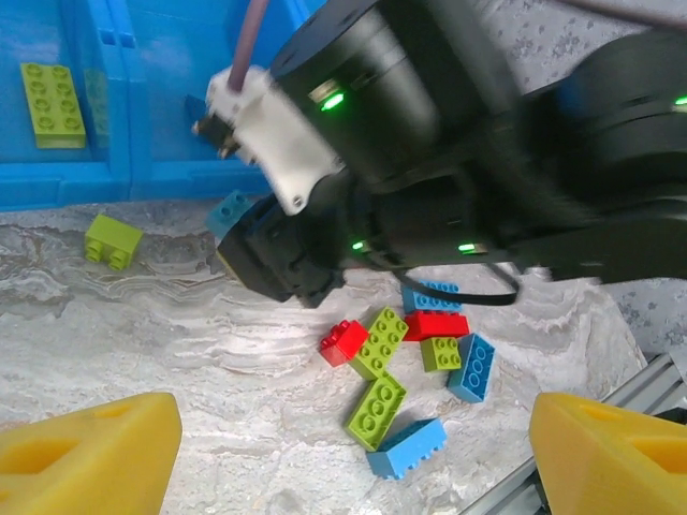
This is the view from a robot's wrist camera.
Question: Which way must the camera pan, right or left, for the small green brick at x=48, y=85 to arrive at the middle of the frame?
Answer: Left.

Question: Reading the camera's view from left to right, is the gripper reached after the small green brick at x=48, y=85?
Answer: Yes.

